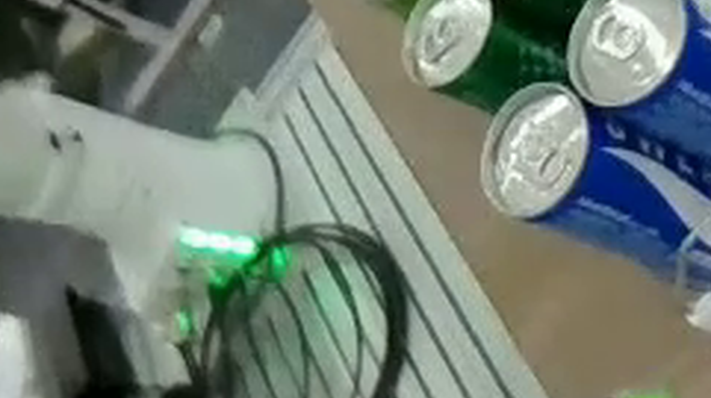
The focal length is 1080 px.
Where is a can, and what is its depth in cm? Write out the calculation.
Position in the image: (573, 172)
Opposite edges: (595, 243), (651, 139)
Size in pixels = sqrt((651 - 595)**2 + (243 - 139)**2) = 118 px
True size ~ 4.5 cm
Distance from the camera = focal length * true size / size in pixels = 1080 * 4.5 / 118 = 41.2 cm
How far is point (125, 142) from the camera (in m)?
0.917
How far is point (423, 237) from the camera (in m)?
0.853
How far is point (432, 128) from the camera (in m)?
0.658
